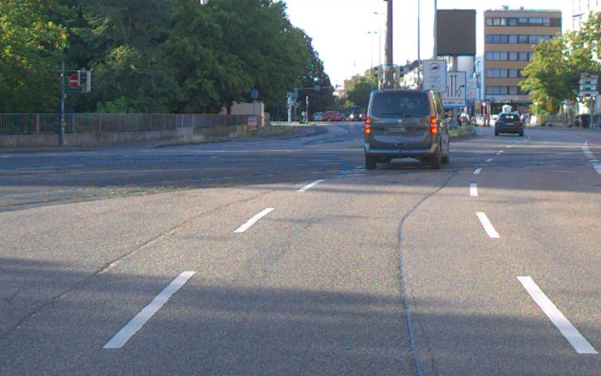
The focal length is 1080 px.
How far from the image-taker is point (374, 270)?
9.95m

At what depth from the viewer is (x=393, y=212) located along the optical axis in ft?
49.4

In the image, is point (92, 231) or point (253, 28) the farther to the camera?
point (253, 28)

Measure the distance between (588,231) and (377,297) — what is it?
17.5 ft

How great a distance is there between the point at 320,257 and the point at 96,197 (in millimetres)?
7274

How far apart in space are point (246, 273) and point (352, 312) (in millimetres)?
1995

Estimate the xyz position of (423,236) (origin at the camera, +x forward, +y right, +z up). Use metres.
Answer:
(12.31, 1.41, -0.53)

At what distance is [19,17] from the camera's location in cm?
4540

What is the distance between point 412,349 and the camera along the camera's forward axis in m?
6.78

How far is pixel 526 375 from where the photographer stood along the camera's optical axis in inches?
240

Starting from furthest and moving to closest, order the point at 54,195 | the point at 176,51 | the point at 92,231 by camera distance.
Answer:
the point at 176,51 > the point at 54,195 > the point at 92,231

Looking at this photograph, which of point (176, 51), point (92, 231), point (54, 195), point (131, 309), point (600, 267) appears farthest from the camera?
point (176, 51)

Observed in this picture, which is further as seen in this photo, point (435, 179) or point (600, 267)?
point (435, 179)

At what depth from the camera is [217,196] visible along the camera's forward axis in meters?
17.2

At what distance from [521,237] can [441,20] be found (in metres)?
54.4

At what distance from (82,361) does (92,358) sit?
0.07 meters

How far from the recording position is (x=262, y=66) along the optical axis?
76.0 m

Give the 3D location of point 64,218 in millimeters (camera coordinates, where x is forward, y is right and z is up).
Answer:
(14009, -2989, -358)

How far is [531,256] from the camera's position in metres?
10.7

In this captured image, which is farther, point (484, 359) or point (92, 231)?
point (92, 231)

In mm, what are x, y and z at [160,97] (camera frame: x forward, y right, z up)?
(60202, -7703, 4824)

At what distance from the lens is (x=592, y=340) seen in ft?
22.9

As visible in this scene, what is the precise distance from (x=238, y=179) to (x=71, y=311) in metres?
13.2
